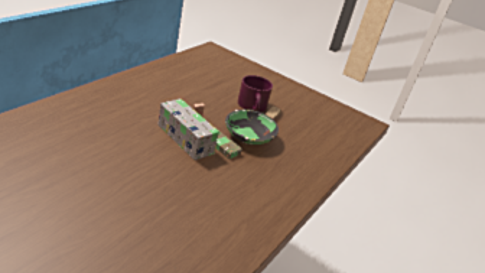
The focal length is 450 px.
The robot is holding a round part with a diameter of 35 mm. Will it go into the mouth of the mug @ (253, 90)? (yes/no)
yes
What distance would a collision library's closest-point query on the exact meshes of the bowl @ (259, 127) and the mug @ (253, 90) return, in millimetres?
18
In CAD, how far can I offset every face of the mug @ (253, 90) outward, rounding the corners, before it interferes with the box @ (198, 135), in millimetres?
168
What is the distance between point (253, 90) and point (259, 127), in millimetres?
95
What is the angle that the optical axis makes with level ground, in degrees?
33
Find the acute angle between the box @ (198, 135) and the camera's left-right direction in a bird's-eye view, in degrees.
49
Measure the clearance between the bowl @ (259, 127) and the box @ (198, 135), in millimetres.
51
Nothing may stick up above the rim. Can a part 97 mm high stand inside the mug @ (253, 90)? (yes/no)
no
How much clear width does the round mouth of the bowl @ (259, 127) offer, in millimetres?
108
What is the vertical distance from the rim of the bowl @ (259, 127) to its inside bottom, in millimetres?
28
